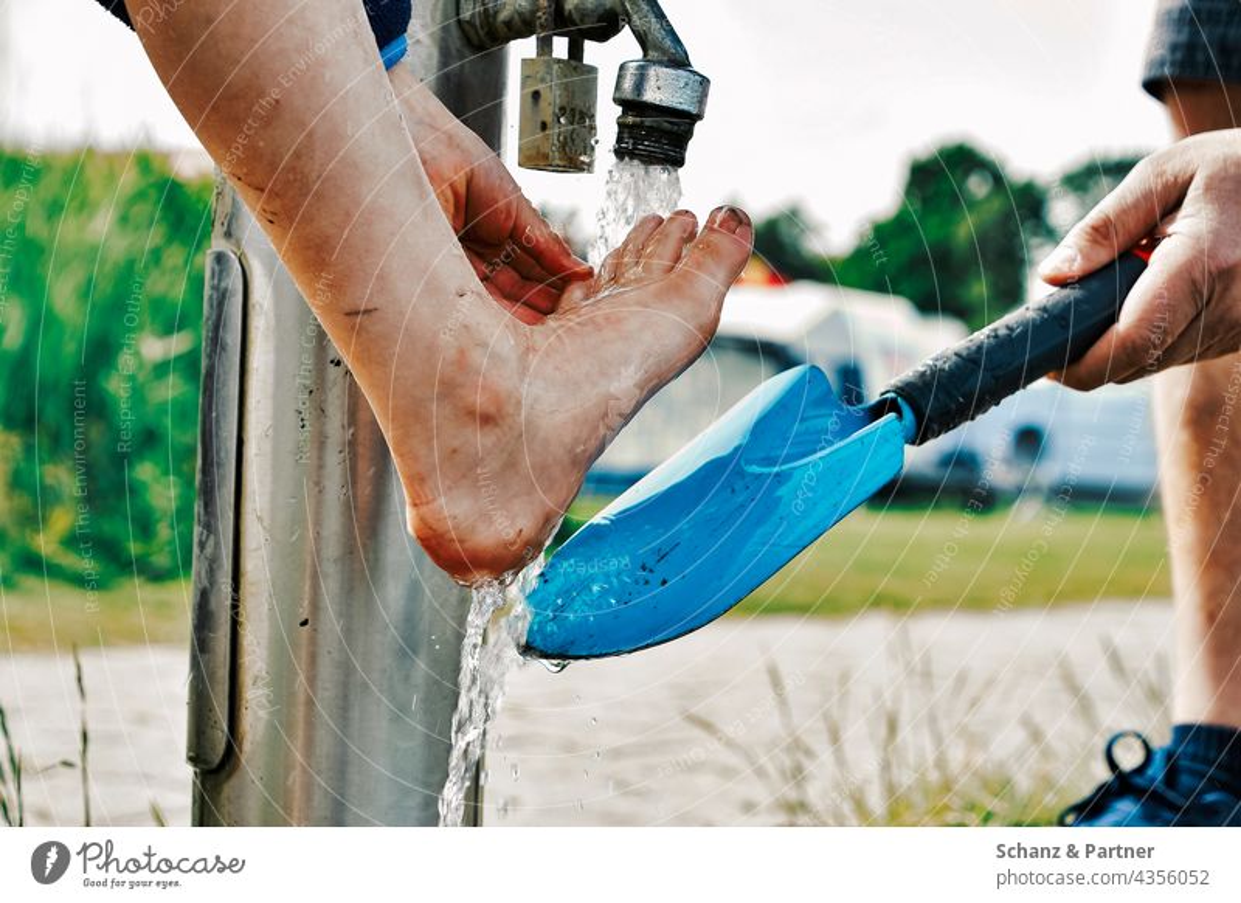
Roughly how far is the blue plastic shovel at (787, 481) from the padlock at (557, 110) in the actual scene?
208 mm
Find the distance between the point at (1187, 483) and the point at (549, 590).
I'd say 507 mm.
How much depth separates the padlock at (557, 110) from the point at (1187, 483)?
Depth difference is 327 mm.
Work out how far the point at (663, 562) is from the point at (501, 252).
Best guess: 185 mm.
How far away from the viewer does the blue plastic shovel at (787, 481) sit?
It's roughly 1040 mm from the lens.
